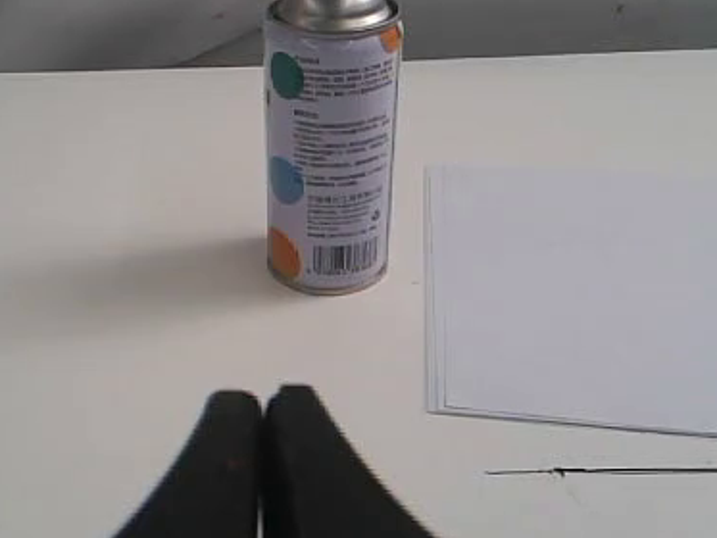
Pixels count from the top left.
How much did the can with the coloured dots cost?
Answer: I can't tell the can's price from the photo.
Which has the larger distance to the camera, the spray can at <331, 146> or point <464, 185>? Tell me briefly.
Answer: Point <464, 185>, I'd say.
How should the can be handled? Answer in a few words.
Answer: Grip gently, don't crush or puncture it
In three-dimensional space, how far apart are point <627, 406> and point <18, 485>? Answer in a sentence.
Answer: It's about 0.244 meters.
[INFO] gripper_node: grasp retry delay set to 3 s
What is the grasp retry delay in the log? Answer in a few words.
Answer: 3 s
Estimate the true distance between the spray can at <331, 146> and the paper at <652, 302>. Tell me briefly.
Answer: Estimated: 0.171 meters.
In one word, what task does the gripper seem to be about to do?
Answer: Grasping
